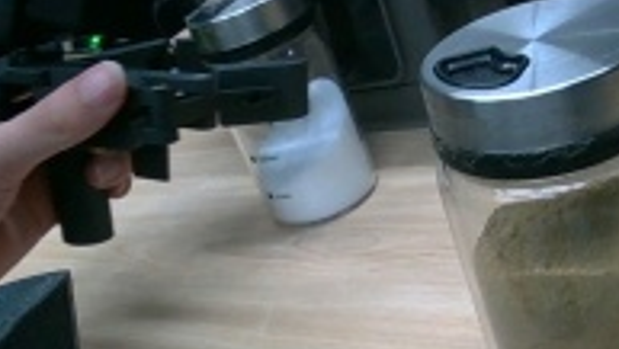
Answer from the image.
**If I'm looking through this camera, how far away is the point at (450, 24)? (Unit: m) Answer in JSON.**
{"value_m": 0.406}

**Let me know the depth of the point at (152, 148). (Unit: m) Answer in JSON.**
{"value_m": 0.380}

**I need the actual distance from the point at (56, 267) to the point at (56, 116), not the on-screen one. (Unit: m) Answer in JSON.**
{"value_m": 0.209}

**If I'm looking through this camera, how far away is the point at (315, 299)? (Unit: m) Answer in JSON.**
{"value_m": 0.351}

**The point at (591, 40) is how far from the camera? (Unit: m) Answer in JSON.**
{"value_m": 0.186}

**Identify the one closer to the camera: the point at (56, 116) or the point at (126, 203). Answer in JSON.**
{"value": "point at (56, 116)"}

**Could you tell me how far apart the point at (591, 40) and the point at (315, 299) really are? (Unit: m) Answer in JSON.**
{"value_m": 0.205}

